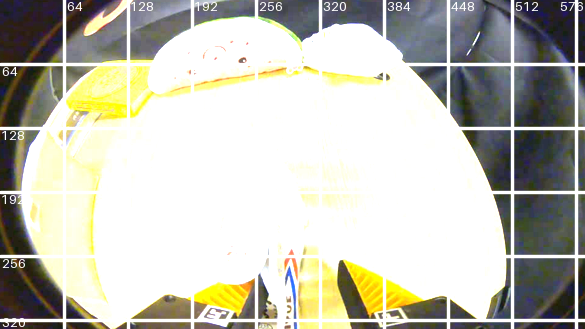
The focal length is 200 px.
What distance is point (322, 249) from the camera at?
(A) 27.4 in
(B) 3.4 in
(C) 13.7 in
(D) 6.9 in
(D)
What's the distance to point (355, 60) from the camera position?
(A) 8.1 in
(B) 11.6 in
(B)
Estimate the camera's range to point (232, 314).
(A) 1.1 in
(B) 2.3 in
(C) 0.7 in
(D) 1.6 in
(B)
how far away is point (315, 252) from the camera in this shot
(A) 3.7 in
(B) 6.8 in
(B)
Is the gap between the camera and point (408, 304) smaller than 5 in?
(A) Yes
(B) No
(A)
